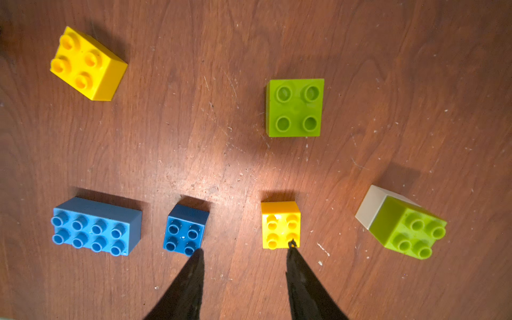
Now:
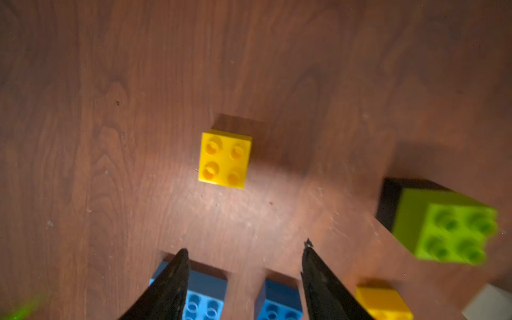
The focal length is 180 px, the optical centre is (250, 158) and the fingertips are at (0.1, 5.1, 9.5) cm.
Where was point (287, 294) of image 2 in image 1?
[194, 216]
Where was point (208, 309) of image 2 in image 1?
[112, 230]
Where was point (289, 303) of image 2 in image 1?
[193, 220]
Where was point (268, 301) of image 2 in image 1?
[172, 217]
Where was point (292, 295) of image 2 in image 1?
[199, 216]
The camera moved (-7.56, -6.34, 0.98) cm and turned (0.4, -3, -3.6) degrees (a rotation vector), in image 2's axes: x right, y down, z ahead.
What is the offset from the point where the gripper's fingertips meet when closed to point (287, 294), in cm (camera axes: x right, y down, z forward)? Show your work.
Match in image 1: (194, 216)
Lens distortion: small
Corrected for the turn = (194, 216) rotated by (-0.4, 3, 3.6) degrees = (201, 213)
Parallax in x = 201 - 287 = -86 px
Pixels from centre = 201 - 250 = -49 px
Depth = (focal length · move right - pixels from centre · move ahead) / parallax = (180 · (-7.56) - (-49) · 0.98) / (-86) = (-1360.8 - (-48.02)) / (-86) = -1312.78 / (-86) = 15.3 cm
Right of the camera ≈ 3.1 cm
Down from the camera ≈ 10.9 cm
Offset = (right, down, depth) - fingertips = (3.1, 10.9, 15.3) - (0.1, 5.1, 9.5) = (3.0, 5.8, 5.8) cm
Between the fingers? no
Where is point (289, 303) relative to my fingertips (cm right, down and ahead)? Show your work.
Match in image 1: (193, 220)
Lens distortion: small
Corrected for the turn = (193, 220) rotated by (-0.4, 3, 3.6) degrees = (199, 217)
Parallax in x = 199 - 289 = -90 px
Pixels from centre = 199 - 250 = -51 px
Depth = (focal length · move right - pixels from centre · move ahead) / parallax = (180 · (-7.56) - (-51) · 0.98) / (-90) = (-1360.8 - (-49.98)) / (-90) = -1310.82 / (-90) = 14.6 cm
Right of the camera ≈ 3.2 cm
Down from the camera ≈ 11.0 cm
Offset = (right, down, depth) - fingertips = (3.2, 11.0, 14.6) - (0.1, 5.1, 9.5) = (3.1, 5.9, 5.1) cm
Between the fingers? no
